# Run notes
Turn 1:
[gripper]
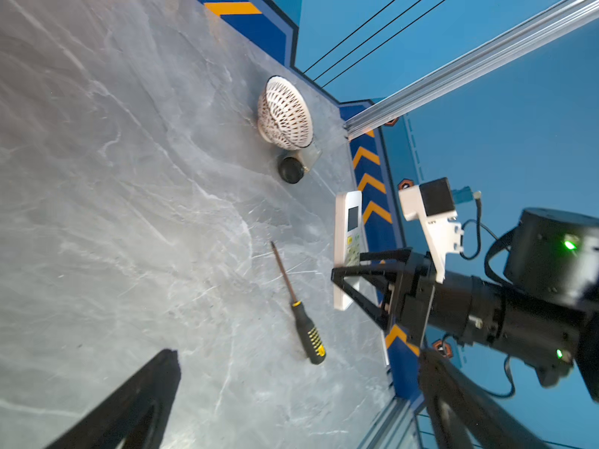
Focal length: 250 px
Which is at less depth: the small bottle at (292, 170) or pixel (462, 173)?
The small bottle at (292, 170)
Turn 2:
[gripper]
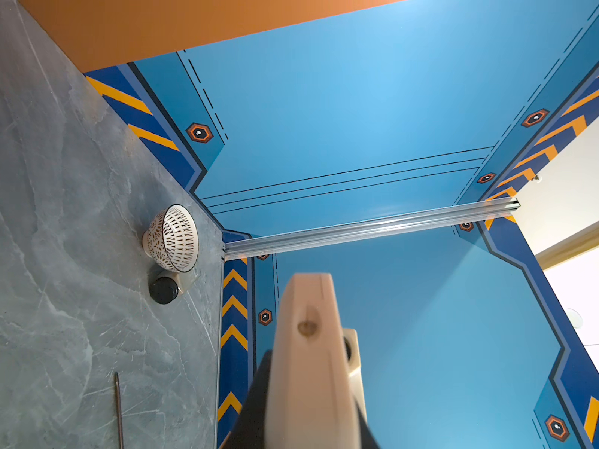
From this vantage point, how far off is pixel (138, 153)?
0.453 metres
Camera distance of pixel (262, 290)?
0.816 metres
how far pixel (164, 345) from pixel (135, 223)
0.211 metres
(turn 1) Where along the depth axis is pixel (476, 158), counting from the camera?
0.589 metres
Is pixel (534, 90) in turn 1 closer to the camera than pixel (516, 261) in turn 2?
Yes
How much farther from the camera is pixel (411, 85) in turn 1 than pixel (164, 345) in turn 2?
0.202 metres
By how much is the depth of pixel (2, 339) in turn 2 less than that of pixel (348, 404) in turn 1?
0.237 metres
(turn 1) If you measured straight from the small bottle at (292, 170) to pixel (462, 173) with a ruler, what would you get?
0.444 metres
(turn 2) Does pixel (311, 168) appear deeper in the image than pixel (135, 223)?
Yes
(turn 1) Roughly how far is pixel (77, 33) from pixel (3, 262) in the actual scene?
0.217 metres
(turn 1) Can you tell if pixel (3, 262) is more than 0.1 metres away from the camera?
Yes
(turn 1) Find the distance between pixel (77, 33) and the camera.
0.250 metres
